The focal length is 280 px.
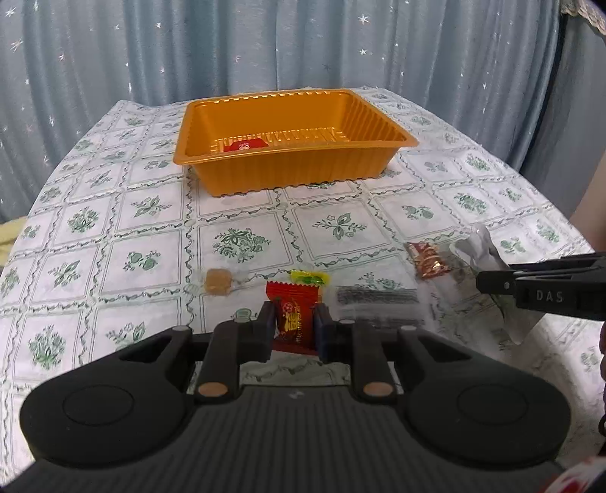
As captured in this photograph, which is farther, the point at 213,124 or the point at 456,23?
the point at 456,23

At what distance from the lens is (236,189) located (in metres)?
0.312

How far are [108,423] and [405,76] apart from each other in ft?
3.445

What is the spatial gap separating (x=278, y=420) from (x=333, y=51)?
863 mm

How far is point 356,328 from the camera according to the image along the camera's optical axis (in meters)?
0.095

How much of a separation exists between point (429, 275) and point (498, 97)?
1222 millimetres

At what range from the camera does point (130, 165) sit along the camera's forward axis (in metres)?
0.366

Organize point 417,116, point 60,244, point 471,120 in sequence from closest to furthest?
point 60,244, point 417,116, point 471,120

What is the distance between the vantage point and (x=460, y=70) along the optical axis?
71.5cm

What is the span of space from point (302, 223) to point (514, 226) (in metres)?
0.286

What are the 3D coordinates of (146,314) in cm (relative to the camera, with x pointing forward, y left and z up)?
(20.5, 12.3, -6.2)

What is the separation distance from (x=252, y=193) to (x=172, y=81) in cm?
54.9

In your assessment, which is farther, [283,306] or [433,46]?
[433,46]

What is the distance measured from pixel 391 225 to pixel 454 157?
23.8 centimetres

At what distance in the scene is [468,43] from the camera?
24.90 inches

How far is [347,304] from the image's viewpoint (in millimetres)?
199

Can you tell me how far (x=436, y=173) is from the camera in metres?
0.373

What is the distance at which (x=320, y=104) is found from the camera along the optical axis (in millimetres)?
432

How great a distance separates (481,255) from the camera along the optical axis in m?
0.213

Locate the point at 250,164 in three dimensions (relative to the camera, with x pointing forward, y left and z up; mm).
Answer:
(281, 46, 77)

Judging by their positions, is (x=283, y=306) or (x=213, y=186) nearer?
(x=283, y=306)

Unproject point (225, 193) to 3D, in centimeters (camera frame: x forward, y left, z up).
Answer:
(31.3, 7.9, 5.2)

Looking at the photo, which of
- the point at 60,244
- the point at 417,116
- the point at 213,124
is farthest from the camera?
the point at 417,116
